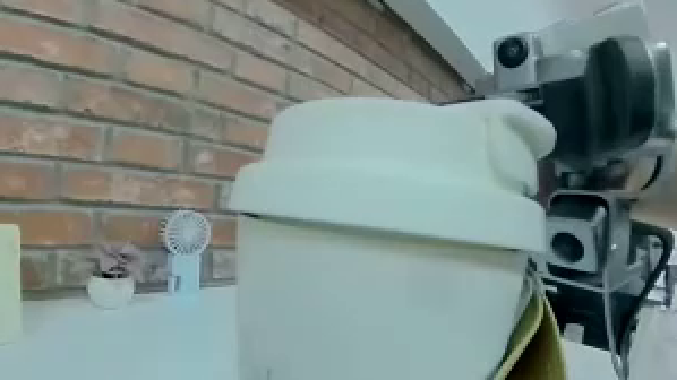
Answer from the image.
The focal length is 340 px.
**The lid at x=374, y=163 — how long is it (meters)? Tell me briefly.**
The overall length of the lid at x=374, y=163 works out to 0.059 metres.

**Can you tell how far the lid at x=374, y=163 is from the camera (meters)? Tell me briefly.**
The depth of the lid at x=374, y=163 is 0.061 metres.

